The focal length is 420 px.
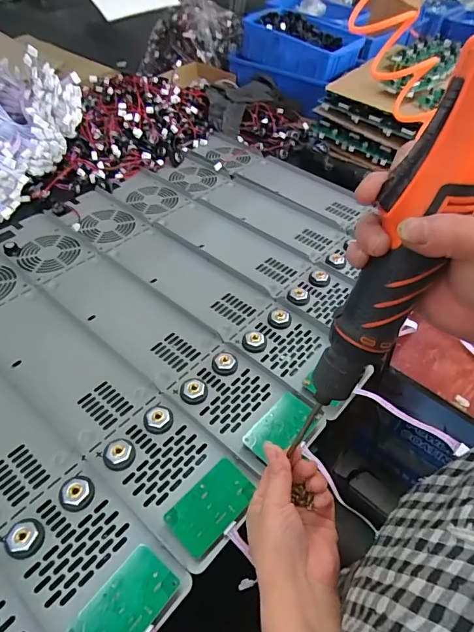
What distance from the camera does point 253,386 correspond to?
0.480 metres

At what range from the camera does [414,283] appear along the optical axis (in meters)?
0.238

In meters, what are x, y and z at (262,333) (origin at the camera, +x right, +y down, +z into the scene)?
(0.033, 0.022, 0.531)

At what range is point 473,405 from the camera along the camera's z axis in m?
0.531

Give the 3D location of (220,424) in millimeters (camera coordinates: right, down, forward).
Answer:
(-18, 115, 444)

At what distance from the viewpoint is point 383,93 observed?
0.835 m

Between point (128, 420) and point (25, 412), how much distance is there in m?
0.108

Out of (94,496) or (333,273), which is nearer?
(94,496)

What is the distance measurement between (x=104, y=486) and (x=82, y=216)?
0.455 meters

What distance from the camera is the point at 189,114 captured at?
892 millimetres

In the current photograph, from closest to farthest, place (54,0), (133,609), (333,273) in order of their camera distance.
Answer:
1. (133,609)
2. (333,273)
3. (54,0)

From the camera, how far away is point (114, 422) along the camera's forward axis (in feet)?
1.441

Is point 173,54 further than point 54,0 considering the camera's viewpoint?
No

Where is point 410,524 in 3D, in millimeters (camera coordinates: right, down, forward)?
(108, 131, 263)

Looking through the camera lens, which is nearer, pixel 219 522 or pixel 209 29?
pixel 219 522

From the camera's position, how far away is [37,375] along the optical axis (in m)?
0.475

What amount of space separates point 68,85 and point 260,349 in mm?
554

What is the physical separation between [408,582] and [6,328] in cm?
49.8

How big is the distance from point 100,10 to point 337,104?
46.2 centimetres

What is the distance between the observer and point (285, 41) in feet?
3.022

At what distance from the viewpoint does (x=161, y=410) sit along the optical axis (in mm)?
442

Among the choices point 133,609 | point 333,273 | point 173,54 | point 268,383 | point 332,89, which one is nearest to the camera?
point 133,609

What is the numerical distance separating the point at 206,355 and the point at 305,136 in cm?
61.8
